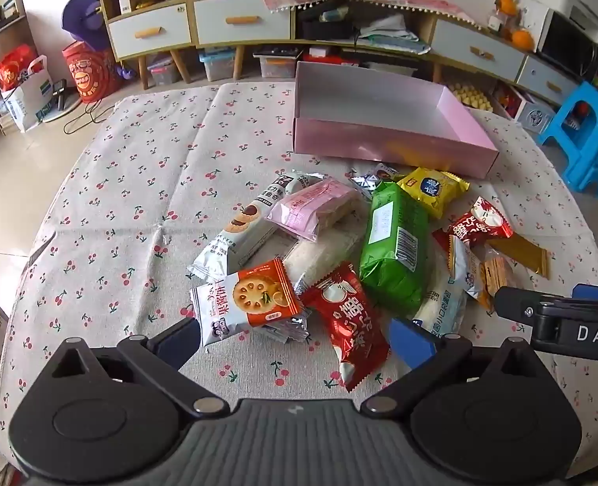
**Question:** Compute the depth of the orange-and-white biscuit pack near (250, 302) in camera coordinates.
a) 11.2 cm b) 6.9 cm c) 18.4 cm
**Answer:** c

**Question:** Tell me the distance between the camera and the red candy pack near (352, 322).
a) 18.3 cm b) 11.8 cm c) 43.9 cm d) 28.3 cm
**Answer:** a

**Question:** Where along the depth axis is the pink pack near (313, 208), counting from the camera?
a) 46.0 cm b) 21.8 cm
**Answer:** b

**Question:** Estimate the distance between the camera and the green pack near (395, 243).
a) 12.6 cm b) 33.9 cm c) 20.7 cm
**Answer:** c

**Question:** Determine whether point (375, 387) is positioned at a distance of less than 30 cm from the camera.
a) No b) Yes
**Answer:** b

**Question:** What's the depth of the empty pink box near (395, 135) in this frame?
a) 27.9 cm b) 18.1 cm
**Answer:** a

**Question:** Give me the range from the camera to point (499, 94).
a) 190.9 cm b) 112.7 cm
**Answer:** b

